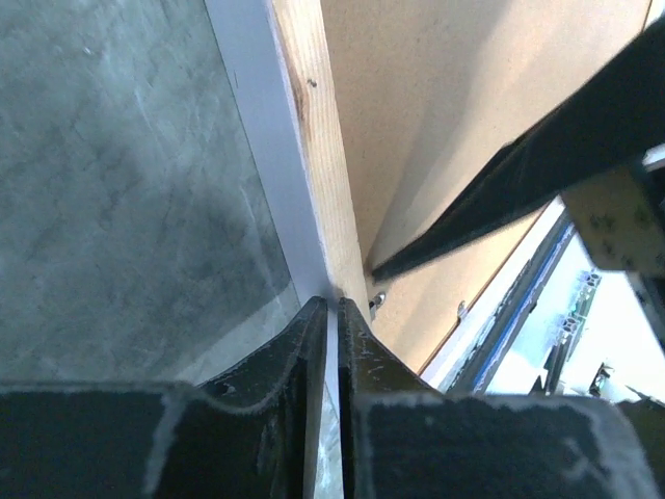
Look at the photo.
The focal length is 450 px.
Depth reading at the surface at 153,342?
about 12 centimeters
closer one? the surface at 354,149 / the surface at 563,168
the surface at 563,168
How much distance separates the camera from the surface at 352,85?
about 14 centimeters
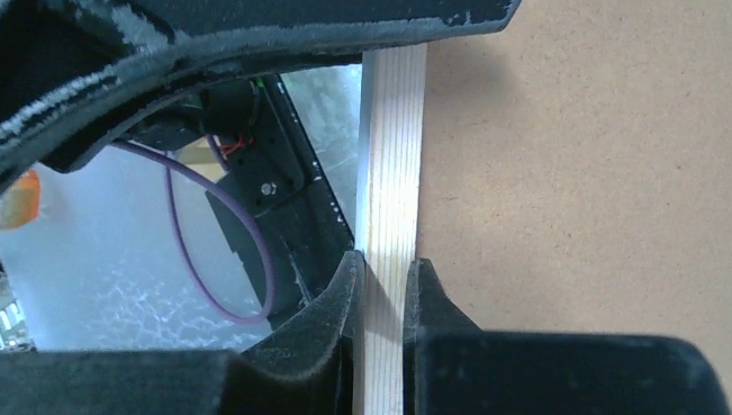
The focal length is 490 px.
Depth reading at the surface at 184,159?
about 49 centimeters
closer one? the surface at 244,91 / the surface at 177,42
the surface at 177,42
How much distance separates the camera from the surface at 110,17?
about 9 centimeters
